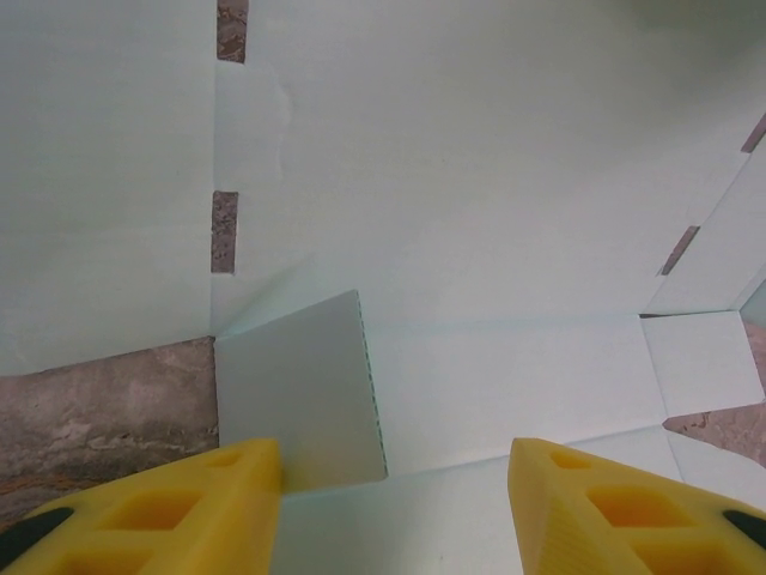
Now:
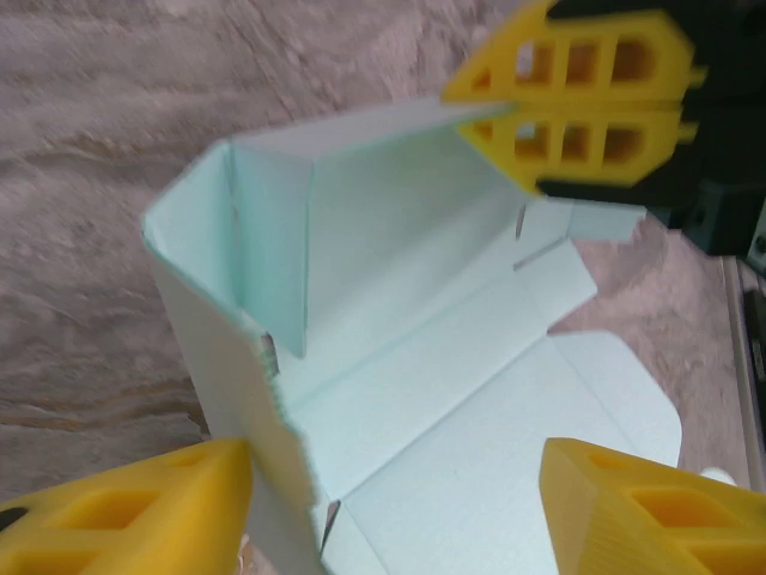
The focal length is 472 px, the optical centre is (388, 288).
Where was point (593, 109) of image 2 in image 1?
out of view
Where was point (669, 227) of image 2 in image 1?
moved
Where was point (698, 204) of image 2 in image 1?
out of view
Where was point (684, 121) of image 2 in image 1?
out of view
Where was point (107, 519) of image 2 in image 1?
on the gripper
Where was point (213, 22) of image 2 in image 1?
out of view
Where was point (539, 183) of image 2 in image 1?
moved
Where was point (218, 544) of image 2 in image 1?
on the gripper
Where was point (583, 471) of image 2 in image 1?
on the gripper
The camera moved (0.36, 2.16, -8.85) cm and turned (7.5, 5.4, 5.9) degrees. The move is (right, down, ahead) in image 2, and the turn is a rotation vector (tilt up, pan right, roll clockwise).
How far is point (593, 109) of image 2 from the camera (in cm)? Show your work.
In image 1: out of view, so can't triangulate
Estimated depth ≈ 12.0 cm
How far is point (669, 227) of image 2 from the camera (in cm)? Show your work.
In image 1: it moved, so can't triangulate
Estimated depth ≈ 16.6 cm
